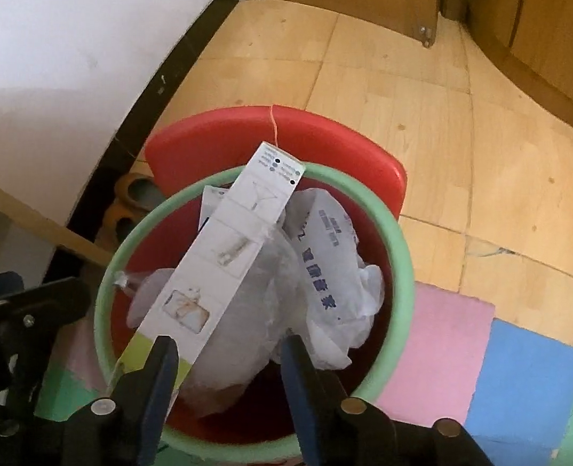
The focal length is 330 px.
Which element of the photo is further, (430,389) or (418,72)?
(418,72)

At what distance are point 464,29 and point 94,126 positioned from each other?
137.2cm

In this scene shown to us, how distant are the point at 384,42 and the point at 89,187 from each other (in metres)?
1.07

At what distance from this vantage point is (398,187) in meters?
0.27

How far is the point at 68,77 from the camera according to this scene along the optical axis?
0.63 m

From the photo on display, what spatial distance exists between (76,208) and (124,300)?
0.69 metres

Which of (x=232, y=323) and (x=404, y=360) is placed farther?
(x=404, y=360)

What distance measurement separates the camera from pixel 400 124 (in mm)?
845

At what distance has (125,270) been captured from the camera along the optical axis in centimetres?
26.1

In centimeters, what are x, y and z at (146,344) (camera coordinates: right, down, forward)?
(-7.9, 6.4, 16.9)

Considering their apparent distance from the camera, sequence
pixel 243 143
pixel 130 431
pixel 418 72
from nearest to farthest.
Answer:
pixel 130 431 → pixel 243 143 → pixel 418 72

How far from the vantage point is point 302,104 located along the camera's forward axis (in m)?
0.92

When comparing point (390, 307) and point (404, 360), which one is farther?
point (404, 360)

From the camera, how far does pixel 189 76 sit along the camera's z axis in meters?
1.07

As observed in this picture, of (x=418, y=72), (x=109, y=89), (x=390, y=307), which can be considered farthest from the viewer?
(x=418, y=72)

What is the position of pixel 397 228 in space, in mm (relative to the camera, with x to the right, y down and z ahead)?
(77, -4, 219)

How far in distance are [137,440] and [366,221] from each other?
21.1 cm

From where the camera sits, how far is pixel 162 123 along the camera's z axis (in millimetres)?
991

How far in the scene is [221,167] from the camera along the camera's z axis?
338 mm

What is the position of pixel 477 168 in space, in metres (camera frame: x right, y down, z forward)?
(0.518, -0.179, 0.763)

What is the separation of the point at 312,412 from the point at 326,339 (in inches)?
4.97

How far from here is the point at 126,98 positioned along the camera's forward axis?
0.85 m

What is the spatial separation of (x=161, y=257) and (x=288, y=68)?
0.91 m
